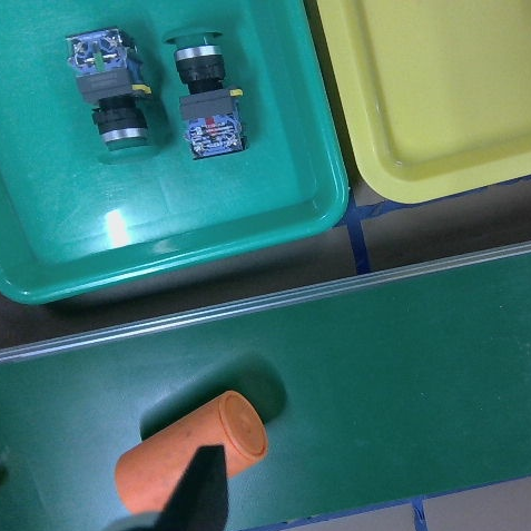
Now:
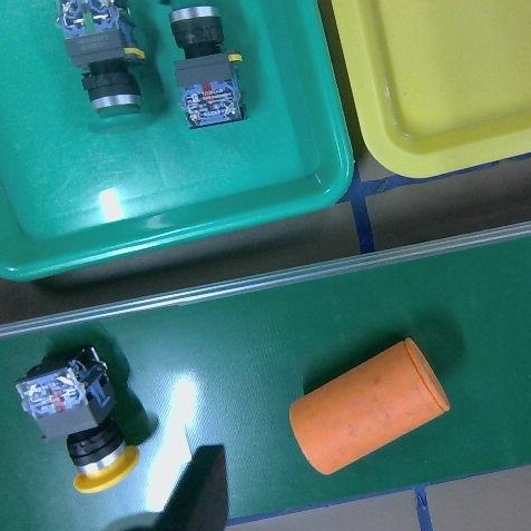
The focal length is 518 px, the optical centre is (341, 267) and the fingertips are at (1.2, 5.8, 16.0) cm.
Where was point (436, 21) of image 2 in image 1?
[426, 55]
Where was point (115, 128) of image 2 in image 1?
[123, 159]
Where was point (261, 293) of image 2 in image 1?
[258, 314]
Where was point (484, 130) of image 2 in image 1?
[473, 157]
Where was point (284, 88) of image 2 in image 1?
[282, 120]
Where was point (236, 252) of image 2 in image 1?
[237, 274]
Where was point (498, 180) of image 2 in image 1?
[487, 204]
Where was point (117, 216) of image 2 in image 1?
[124, 242]
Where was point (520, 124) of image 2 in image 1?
[507, 151]
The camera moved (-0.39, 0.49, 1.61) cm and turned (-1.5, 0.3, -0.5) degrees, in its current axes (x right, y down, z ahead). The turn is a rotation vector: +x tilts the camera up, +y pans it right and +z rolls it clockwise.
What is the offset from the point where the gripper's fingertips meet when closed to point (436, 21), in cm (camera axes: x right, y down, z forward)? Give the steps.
In image 1: (426, 55)
Lens distortion: small
Corrected for the turn = (426, 55) rotated by (1.5, -0.3, 0.5) degrees = (426, 40)
Parallax in y = 40 - 21 = 19 px
Pixels from centre = 40 - 267 = -227 px
Depth = (focal length * move down - pixels from centre * move ahead) / parallax = (518 * 0.49 - (-227) * 1.61) / 19 = (253.82 - (-365.47)) / 19 = 619.29 / 19 = 32.6 cm
Right of the camera = (x - centre x) * depth / focal length = (436 - 341) * 32.6 / 518 = 6.0 cm
Down from the camera = (y - centre y) * depth / focal length = (21 - 267) * 32.6 / 518 = -15.5 cm
Offset = (right, down, depth) - fingertips = (6.0, -15.5, 32.6) - (1.2, 5.8, 16.0) = (4.8, -21.3, 16.6) cm
Between the fingers? no
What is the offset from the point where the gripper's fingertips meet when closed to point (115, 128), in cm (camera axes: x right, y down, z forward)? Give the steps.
In image 1: (123, 159)
Lens distortion: small
Corrected for the turn = (123, 159) rotated by (1.5, -0.3, 0.5) degrees = (120, 143)
Parallax in y = 143 - 128 = 15 px
Pixels from centre = 143 - 267 = -124 px
Depth = (focal length * move down - pixels from centre * move ahead) / parallax = (518 * 0.49 - (-124) * 1.61) / 15 = (253.82 - (-199.64)) / 15 = 453.46 / 15 = 30.2 cm
Right of the camera = (x - centre x) * depth / focal length = (115 - 341) * 30.2 / 518 = -13.2 cm
Down from the camera = (y - centre y) * depth / focal length = (128 - 267) * 30.2 / 518 = -8.1 cm
Offset = (right, down, depth) - fingertips = (-13.2, -8.1, 30.2) - (1.2, 5.8, 16.0) = (-14.4, -13.9, 14.2) cm
Between the fingers? no
